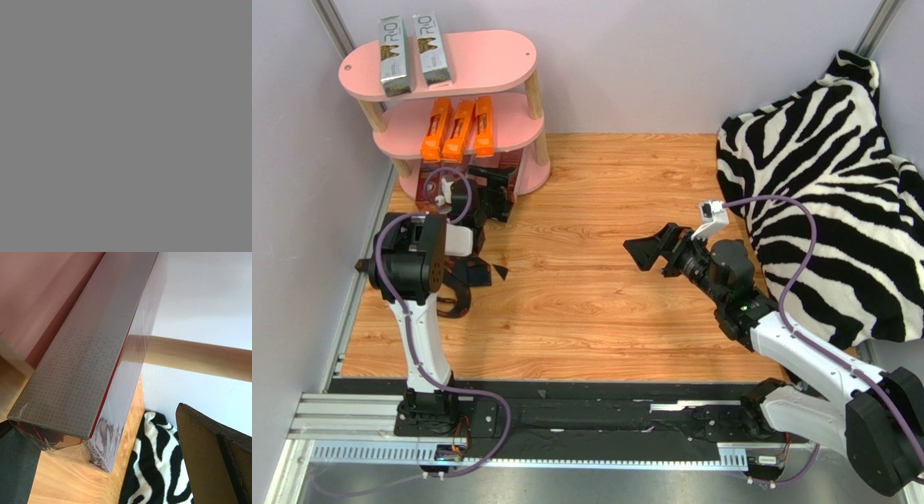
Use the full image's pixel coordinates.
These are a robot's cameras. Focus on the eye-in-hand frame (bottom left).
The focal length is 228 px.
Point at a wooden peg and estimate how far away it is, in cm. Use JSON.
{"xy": [211, 359], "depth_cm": 21.2}
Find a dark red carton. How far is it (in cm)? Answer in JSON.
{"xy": [96, 351], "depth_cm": 11.4}
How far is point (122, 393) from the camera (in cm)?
13.0
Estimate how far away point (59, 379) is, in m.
0.105
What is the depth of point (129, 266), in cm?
16.0
